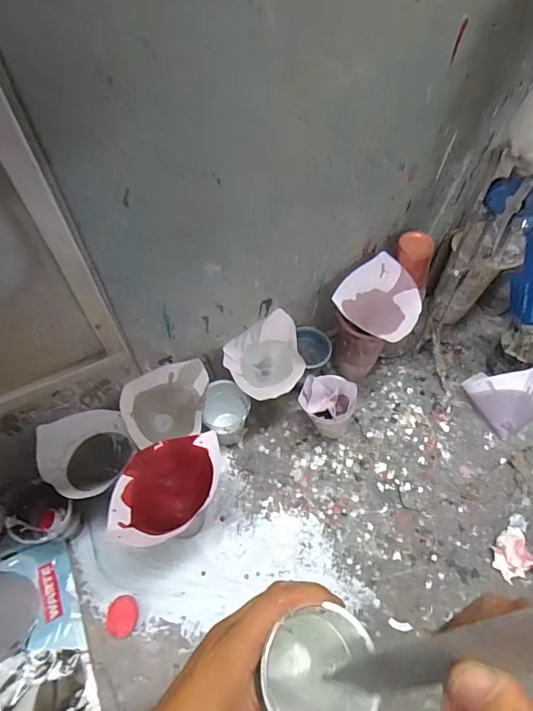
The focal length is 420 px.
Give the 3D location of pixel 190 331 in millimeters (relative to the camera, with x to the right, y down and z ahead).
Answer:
(-97, -31, 538)

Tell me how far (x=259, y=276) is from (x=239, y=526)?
0.352m

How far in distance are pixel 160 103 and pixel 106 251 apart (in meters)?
0.133

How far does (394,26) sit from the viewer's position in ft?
1.157

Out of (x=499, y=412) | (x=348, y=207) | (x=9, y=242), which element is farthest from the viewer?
(x=499, y=412)

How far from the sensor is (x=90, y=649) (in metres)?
0.517

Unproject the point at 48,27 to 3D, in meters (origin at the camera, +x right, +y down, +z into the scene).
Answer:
(-0.126, -0.189, 0.243)

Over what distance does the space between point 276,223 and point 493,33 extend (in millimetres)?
275

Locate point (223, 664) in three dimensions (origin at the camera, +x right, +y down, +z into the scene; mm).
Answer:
(-27, 192, 262)

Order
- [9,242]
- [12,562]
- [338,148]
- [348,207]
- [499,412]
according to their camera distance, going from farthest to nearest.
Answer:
1. [499,412]
2. [12,562]
3. [348,207]
4. [338,148]
5. [9,242]

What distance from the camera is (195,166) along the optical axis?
359 mm

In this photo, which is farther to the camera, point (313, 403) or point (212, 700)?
point (313, 403)

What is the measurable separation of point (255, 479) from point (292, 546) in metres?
0.107

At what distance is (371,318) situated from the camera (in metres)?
0.639

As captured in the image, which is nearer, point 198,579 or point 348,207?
point 348,207

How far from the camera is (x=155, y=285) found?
0.444 m

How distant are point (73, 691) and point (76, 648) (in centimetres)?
4.3

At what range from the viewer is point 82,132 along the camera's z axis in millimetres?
294

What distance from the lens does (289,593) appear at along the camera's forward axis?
27.6 cm

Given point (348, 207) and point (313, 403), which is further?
point (313, 403)

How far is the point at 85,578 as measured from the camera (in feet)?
1.828

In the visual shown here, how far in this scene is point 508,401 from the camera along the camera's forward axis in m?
0.654

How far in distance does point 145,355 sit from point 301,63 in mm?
355
